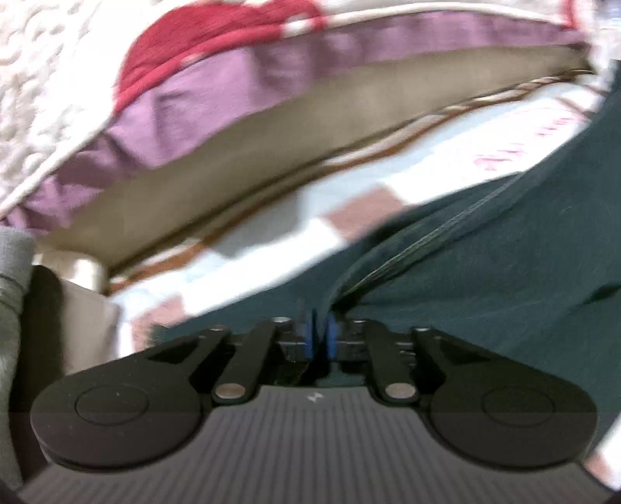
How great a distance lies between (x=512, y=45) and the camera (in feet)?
0.68

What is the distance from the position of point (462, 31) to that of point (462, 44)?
0.049ft

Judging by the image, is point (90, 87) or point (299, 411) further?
point (90, 87)

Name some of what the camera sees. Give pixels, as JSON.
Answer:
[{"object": "pale patterned bedsheet", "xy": [271, 221]}, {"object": "grey sleeve", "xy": [12, 294]}, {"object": "purple band", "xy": [241, 78]}]

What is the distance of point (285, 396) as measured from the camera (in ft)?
0.20

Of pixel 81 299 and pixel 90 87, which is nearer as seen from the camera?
pixel 90 87

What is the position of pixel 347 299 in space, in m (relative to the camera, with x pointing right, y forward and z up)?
(0.018, 0.170, -0.032)

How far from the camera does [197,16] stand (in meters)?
0.13

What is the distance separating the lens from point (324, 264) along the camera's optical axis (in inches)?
7.45

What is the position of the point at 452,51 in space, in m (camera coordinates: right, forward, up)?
(0.130, 0.210, 0.185)

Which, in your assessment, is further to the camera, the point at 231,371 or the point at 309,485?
the point at 231,371

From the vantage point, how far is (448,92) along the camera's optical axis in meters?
0.24

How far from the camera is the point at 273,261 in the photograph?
0.22 meters

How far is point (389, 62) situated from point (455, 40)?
0.08 metres

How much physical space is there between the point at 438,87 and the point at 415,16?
0.08 m

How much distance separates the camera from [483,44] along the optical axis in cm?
20.6

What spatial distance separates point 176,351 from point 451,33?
1.014 ft

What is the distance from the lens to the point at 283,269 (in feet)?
0.69
